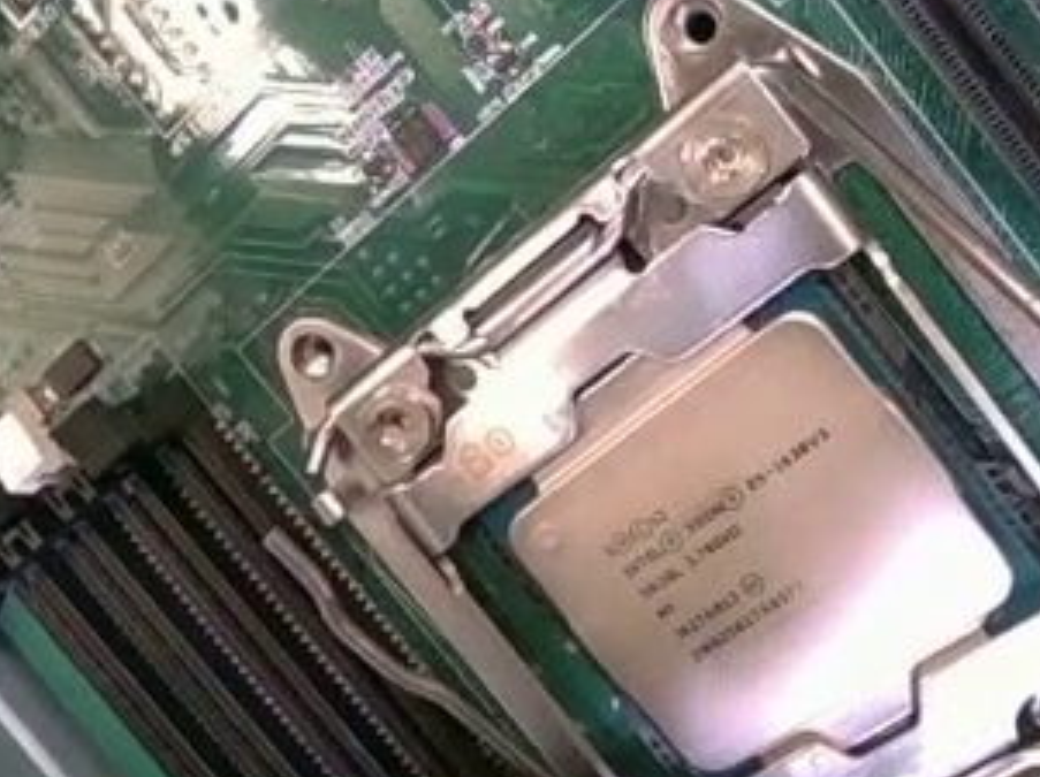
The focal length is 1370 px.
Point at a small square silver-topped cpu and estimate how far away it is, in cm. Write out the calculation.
Position in the image: (748, 533)
Endpoints: (617, 389), (903, 707)
Span in pixels = √((903 - 617)² + (707 - 389)²) = 428 px
Physical span ≈ 4.7 cm
Depth = focal length × physical span / span in pixels = 1370 × 4.7 / 428 = 15.0 cm
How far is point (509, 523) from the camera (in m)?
0.156
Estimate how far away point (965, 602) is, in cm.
14.3
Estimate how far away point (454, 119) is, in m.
0.150
